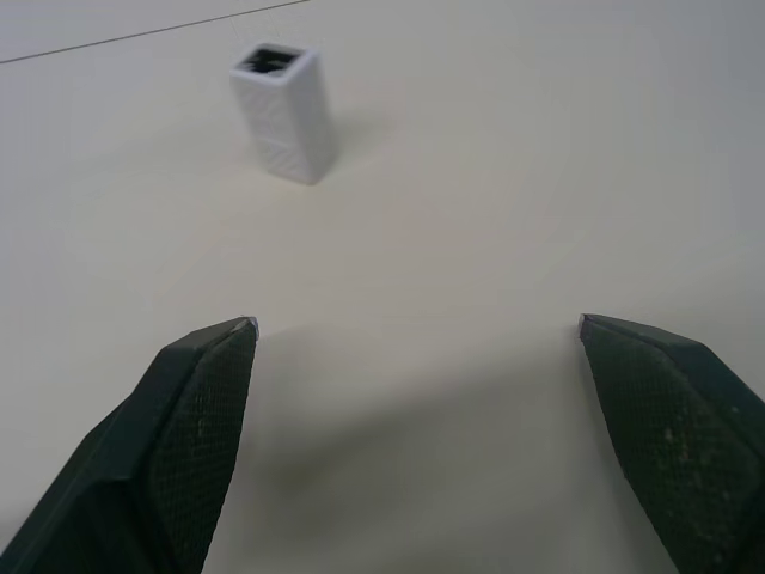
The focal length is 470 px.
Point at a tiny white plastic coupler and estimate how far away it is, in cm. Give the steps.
Position in the image: (285, 110)
Endpoints: (269, 45), (299, 182)
Size in pixels = √((299 − 269)² + (182 − 45)²) = 140 px
Actual size ≈ 3.5 cm
Depth = focal length × actual size / size in pixels = 470 × 3.5 / 140 = 11.8 cm
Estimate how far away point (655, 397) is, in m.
0.07
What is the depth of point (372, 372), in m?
0.10
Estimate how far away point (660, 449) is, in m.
0.07
